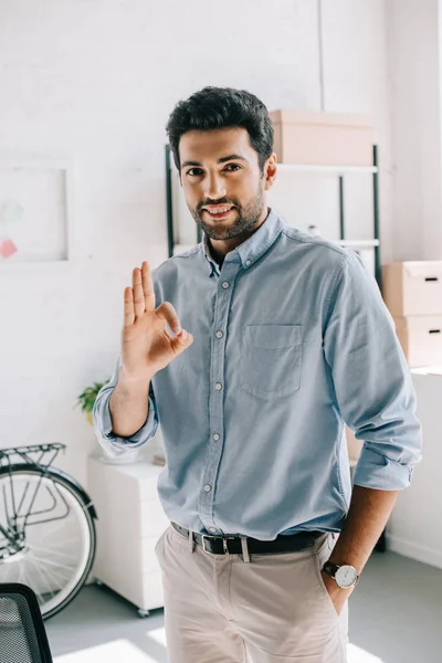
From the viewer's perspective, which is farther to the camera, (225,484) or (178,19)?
(178,19)

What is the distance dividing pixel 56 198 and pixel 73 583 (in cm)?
151

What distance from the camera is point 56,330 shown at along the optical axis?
3387 millimetres

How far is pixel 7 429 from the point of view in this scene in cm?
331

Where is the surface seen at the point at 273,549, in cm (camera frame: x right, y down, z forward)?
(9, 36, 138)

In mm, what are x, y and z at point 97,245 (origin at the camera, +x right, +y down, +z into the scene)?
(-510, -354, 3467)

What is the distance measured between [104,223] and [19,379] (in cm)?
73

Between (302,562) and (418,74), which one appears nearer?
(302,562)

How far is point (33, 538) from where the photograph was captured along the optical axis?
11.2ft

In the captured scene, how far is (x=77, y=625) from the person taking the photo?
10.1 feet

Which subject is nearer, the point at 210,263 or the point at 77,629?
the point at 210,263

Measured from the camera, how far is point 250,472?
1.40 metres

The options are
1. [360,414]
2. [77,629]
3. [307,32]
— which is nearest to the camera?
[360,414]

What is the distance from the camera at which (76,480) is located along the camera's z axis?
3.48 m

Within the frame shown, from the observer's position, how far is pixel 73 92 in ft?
11.0

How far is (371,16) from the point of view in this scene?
4.08 m

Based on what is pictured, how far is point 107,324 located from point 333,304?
2.21 m

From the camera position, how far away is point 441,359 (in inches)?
146

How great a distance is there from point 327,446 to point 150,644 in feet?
5.89

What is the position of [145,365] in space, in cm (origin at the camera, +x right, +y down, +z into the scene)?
(-13, 6, 140)

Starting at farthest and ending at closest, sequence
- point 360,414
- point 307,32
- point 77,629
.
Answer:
point 307,32 > point 77,629 > point 360,414

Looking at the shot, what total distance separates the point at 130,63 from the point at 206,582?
8.53 ft

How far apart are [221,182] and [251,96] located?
0.18 m
